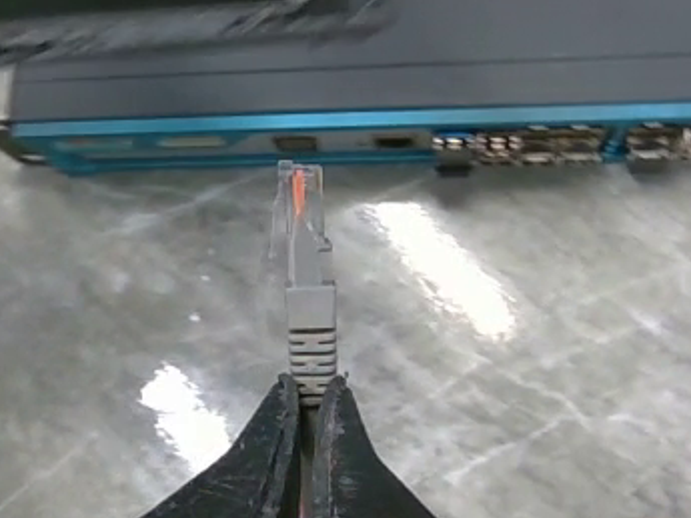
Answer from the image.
Operator: Pixel x=317, y=383 and pixel x=249, y=141: which of them is farther from the lens?
Robot: Pixel x=249, y=141
Operator: Tell me how far into the scene pixel x=539, y=131 sits, measured from the camera. I need it in millimetres.
Robot: 264 millimetres
Operator: Report the depth value at pixel x=179, y=85. I need it in millimetres.
Robot: 276 millimetres
Operator: Guess how far pixel x=489, y=511 is from the lens. I need it in millimetres.
Robot: 269 millimetres
Operator: Checking: how far is pixel x=207, y=253 from my camera right now, in millimetres?
Robot: 306 millimetres
